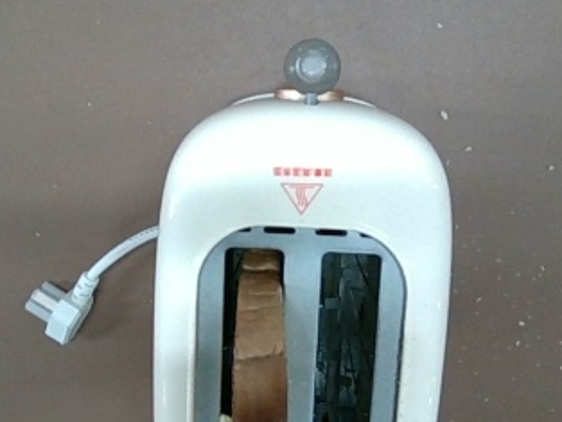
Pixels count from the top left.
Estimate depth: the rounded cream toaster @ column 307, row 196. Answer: Approximately 11.3 inches.
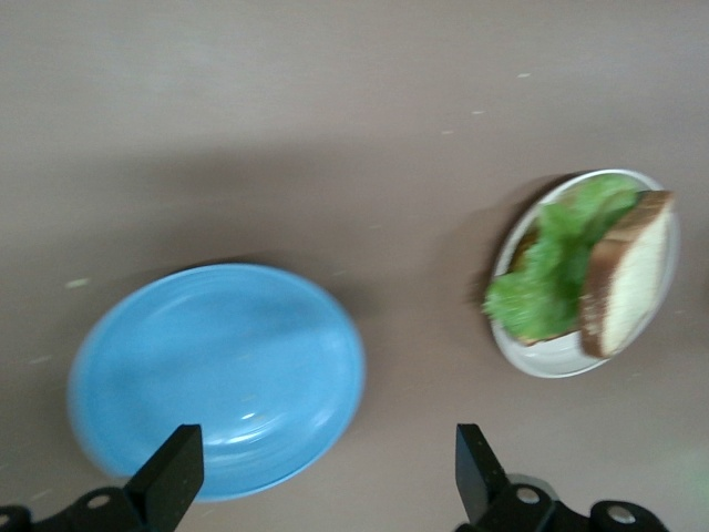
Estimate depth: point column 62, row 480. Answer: Approximately 12.8 inches.
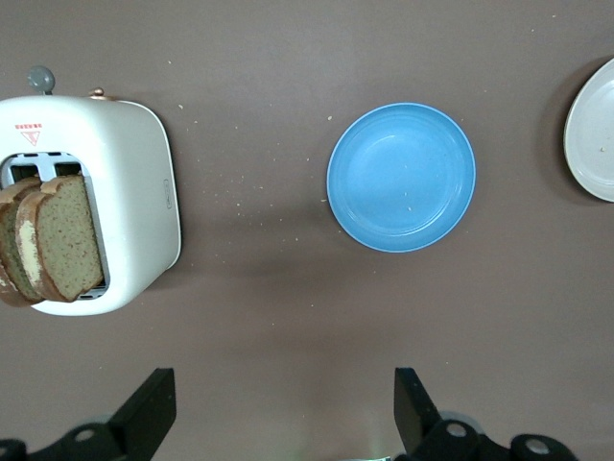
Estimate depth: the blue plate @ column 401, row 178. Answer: Approximately 20.1 inches.
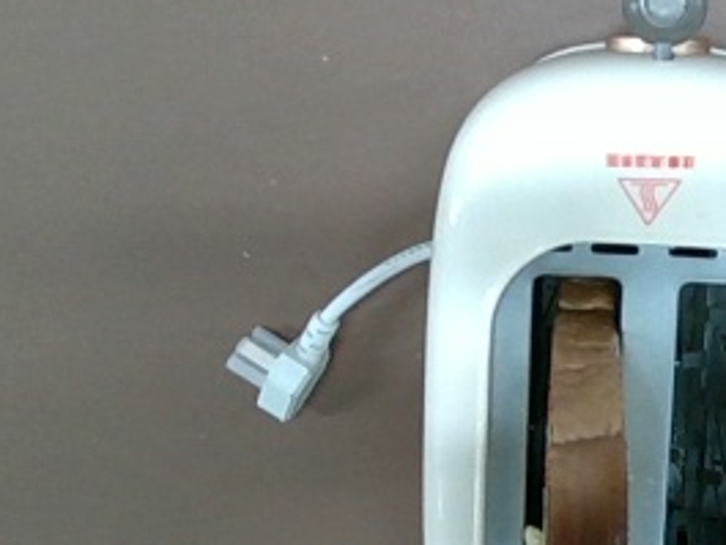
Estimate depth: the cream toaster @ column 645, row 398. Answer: Approximately 11.7 inches.
